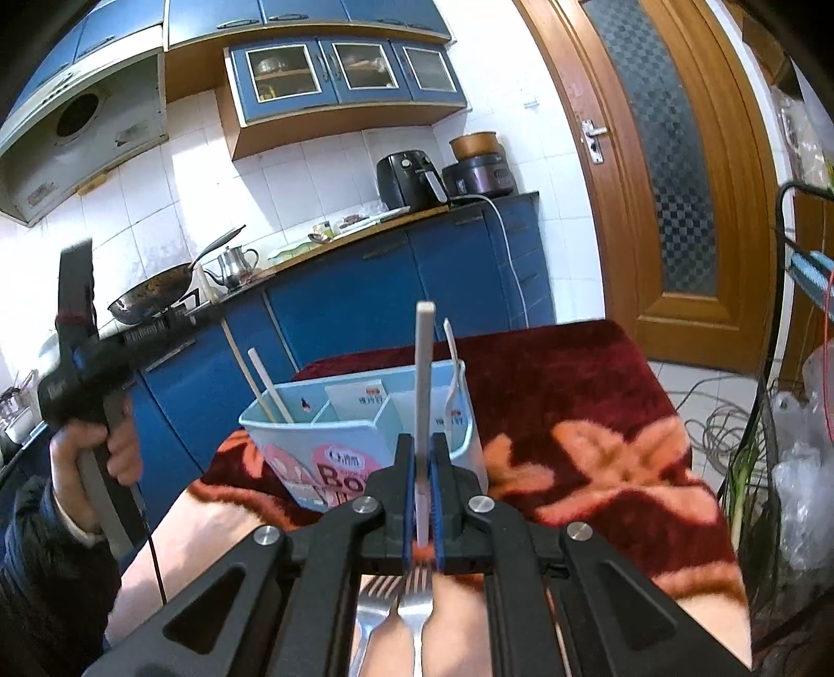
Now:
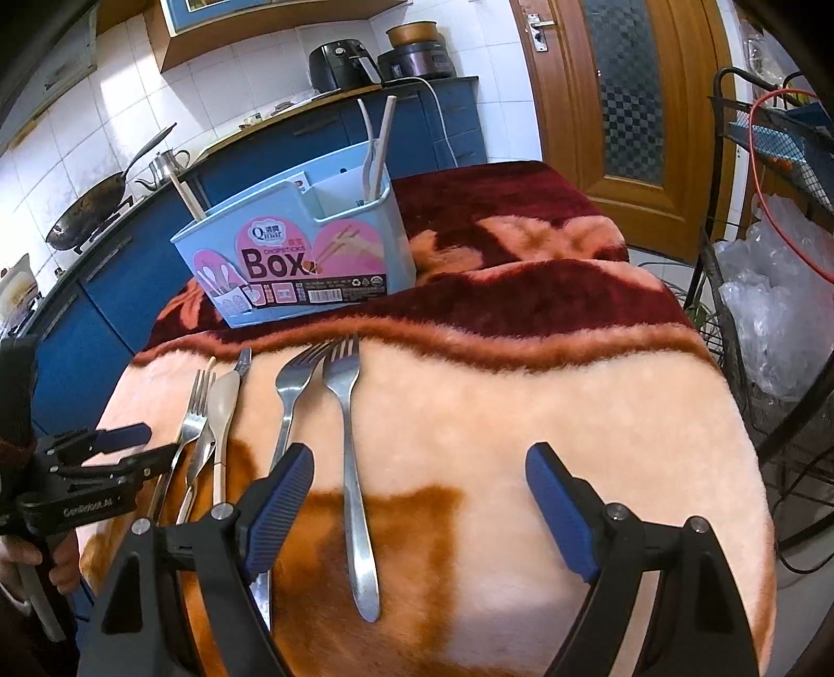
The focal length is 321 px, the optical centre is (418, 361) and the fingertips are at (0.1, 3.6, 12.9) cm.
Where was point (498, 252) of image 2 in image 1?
[570, 470]
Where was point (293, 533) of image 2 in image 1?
out of view
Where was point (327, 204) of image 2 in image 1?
[405, 415]
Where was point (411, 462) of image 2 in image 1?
out of view
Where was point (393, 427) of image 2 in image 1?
[458, 661]
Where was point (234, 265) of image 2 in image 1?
[308, 470]
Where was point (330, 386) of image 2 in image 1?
[403, 617]
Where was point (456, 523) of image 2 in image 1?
out of view
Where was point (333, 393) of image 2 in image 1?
[406, 623]
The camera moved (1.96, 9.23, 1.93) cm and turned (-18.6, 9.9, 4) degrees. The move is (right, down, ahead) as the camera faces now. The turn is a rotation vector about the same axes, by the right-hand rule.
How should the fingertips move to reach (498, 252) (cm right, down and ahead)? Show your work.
Match in image 1: (570, 470)
Lens distortion: too large to triangulate
Depth ≈ 24.9 cm
Right of the camera ≈ 6.7 cm
Down from the camera ≈ -9.1 cm
From the fingertips = (right, down, depth) − fingertips = (6.7, -9.1, 24.9) − (0.1, 3.6, 12.9) = (6.6, -12.7, 12.0) cm
Between the fingers? no
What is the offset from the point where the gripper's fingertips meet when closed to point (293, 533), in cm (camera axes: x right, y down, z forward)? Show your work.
Match in image 1: out of view, so can't triangulate
Depth ≈ 12.5 cm
Right of the camera ≈ -5.8 cm
Down from the camera ≈ 8.0 cm
From the fingertips = (right, down, depth) − fingertips = (-5.8, 8.0, 12.5) − (0.1, 3.6, 12.9) = (-5.9, 4.4, -0.4) cm
Between the fingers? no
